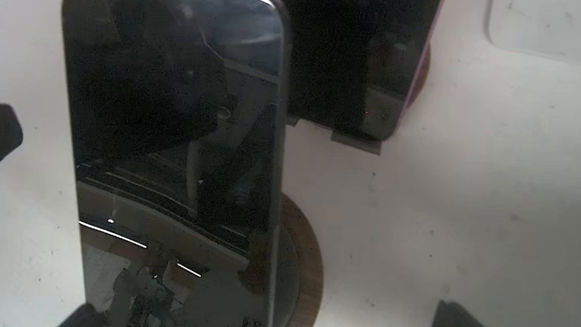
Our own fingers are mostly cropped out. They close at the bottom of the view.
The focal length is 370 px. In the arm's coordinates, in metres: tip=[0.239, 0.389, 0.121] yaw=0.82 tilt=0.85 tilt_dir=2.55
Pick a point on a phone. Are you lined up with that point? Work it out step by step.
Phone: at (177, 157)
Where the gripper would land, going straight down: (306, 295)
Offset right in the image ~ -0.030 m
Offset up in the image ~ 0.041 m
Image right, in the arm's axes = (cos(yaw), sin(yaw)) = (cos(0.82), sin(0.82)) = (0.682, 0.731)
Image up, in the arm's axes = (-sin(yaw), cos(yaw)) = (-0.731, 0.682)
Move = offset right * image right + offset up * image up = -0.030 * (0.682, 0.731) + 0.041 * (-0.731, 0.682) = (-0.050, 0.006) m
Target = tip + move = (0.239, 0.389) + (-0.050, 0.006) = (0.189, 0.395) m
Distance to move = sqrt((-0.050)**2 + 0.006**2) = 0.050 m
Lined up (within 0.02 m)? 0.050 >= 0.02, so no
